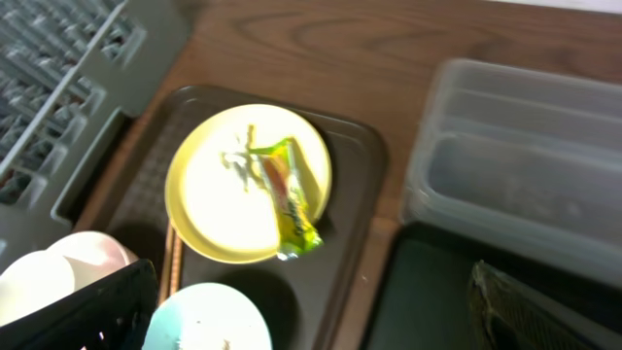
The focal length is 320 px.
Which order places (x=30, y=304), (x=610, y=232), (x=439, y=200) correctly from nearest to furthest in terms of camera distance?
(x=439, y=200) < (x=30, y=304) < (x=610, y=232)

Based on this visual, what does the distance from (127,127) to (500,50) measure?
0.494 m

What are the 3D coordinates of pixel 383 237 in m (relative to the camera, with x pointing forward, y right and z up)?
(0.326, 0.078, -0.066)

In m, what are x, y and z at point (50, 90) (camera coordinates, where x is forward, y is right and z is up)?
(0.449, -0.371, 0.119)

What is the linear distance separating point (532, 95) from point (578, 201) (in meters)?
0.123

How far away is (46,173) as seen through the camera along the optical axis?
0.342 m

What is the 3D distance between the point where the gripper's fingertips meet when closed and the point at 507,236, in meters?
0.230

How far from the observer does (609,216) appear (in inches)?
11.72

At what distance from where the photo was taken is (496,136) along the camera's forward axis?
33.3 cm

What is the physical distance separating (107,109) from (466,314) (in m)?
0.455

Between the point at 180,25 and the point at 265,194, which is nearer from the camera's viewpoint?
the point at 265,194

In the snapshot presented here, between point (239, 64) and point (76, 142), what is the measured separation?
0.731 ft

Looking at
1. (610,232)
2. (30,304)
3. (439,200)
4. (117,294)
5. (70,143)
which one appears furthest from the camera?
(70,143)

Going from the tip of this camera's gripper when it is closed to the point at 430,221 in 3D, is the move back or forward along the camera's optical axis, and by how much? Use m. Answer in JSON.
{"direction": "forward", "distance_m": 0.188}

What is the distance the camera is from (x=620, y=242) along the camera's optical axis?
0.950ft

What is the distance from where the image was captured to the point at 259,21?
468 mm

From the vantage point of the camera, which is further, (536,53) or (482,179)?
(536,53)

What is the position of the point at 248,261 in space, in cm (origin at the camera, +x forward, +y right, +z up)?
(31.5, -6.0, -8.7)

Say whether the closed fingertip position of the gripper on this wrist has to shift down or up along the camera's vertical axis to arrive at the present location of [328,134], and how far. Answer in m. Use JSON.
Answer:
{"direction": "up", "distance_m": 0.081}

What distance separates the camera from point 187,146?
0.375 metres

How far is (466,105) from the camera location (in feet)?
1.005

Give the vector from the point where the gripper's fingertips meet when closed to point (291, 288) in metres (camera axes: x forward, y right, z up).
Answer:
(0.225, -0.017, -0.082)

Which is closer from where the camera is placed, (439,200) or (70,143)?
(439,200)

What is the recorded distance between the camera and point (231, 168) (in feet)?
1.213

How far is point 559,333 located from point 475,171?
0.301 metres

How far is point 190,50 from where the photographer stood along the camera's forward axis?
46.6 centimetres

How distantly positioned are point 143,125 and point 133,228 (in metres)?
0.141
